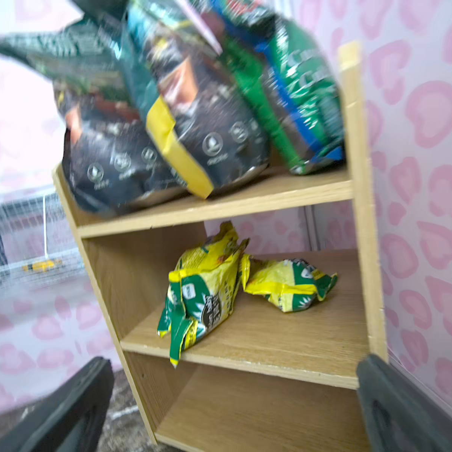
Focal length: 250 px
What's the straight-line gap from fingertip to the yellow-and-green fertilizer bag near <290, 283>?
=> 21.6cm
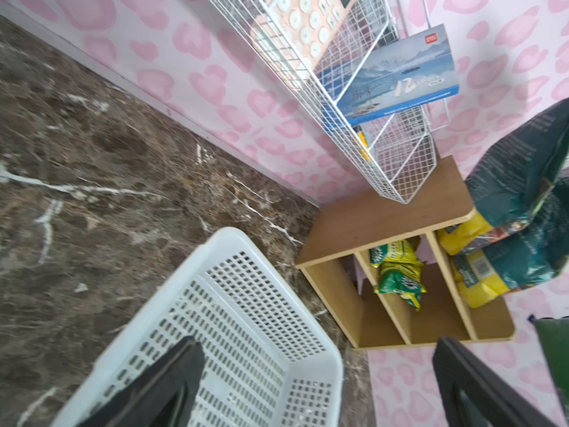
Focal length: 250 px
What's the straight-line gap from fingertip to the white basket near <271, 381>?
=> 43.0cm
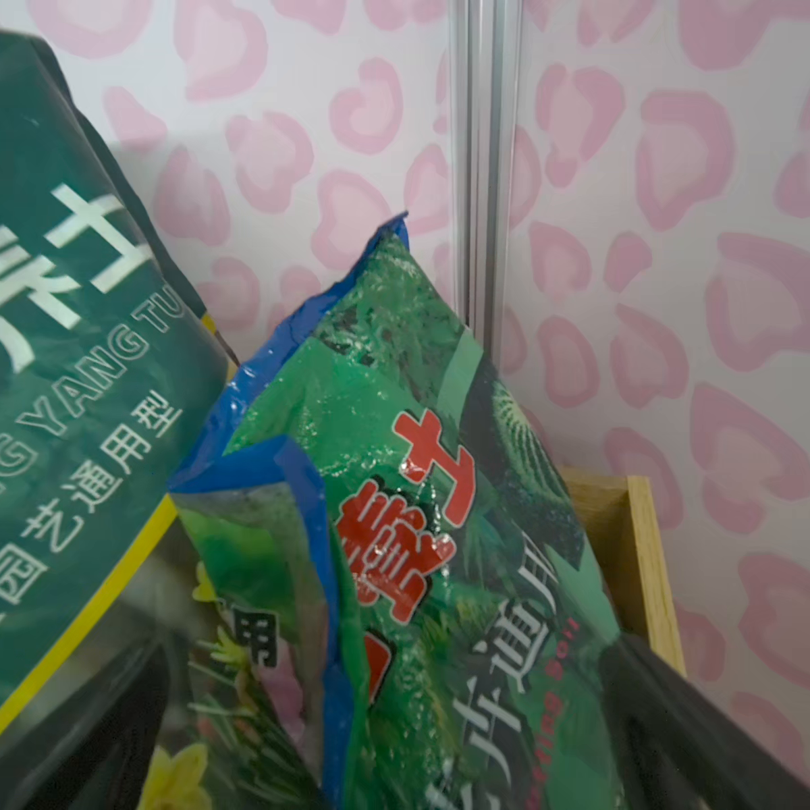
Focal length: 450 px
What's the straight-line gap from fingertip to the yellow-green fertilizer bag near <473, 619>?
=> 4.7cm
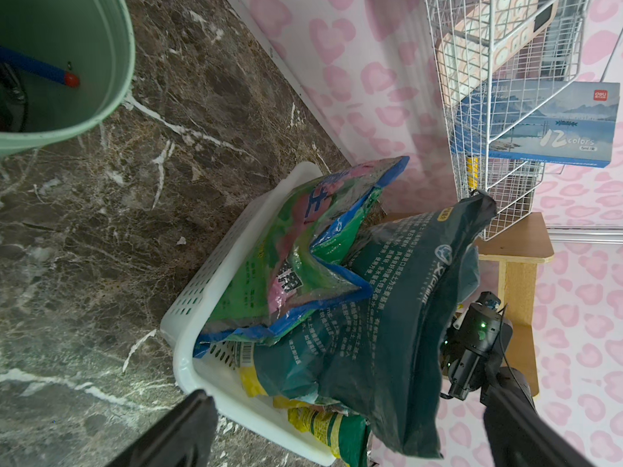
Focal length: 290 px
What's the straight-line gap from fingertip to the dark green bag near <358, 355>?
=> 14.2cm
